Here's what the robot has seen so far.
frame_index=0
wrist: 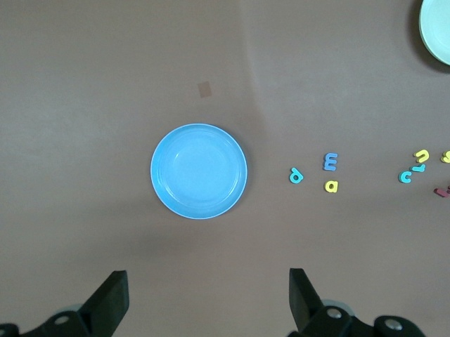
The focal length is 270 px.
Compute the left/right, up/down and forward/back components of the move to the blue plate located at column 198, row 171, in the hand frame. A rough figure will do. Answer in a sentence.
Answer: I'd say 5 centimeters to the left, 3 centimeters up and 41 centimeters forward.
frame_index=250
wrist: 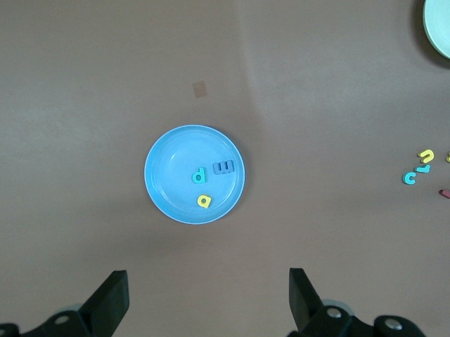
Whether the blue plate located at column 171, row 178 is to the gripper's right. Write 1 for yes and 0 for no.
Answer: 0
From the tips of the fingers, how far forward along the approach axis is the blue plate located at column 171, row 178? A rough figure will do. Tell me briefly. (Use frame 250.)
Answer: Estimated 39 centimeters.
